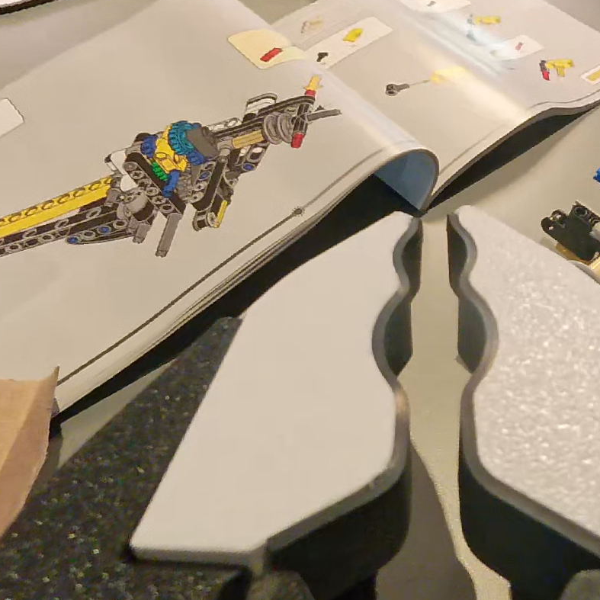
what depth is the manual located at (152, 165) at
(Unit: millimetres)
The camera sees the manual located at (152, 165) at a depth of 221 millimetres.
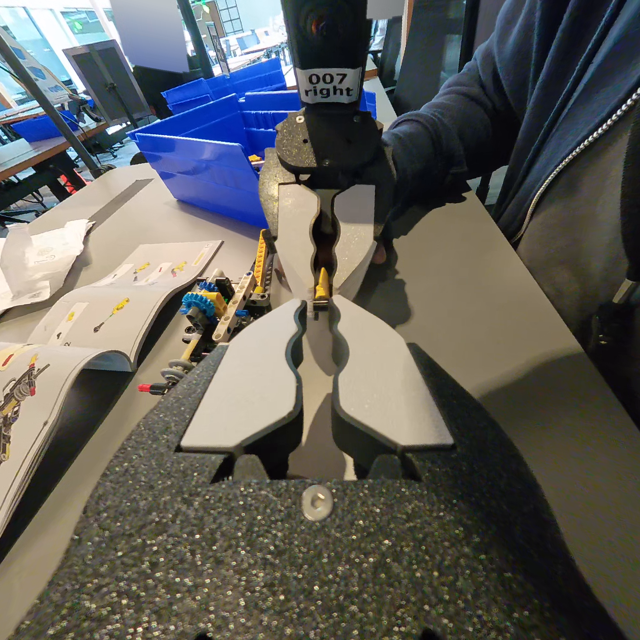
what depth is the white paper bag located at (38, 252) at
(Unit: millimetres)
The camera sees the white paper bag located at (38, 252) at a depth of 359 millimetres.
